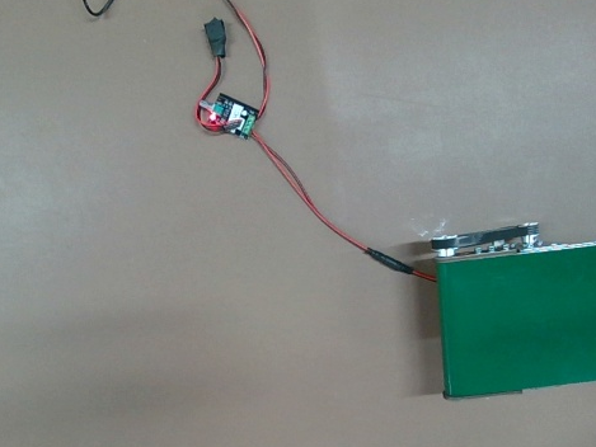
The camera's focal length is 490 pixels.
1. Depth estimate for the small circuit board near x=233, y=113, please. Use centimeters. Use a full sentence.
The camera sees the small circuit board near x=233, y=113 at a depth of 54.8 cm.
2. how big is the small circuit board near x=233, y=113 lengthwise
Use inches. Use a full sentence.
End to end, the small circuit board near x=233, y=113 spans about 1.9 in.
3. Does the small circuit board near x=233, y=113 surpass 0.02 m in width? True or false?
True.
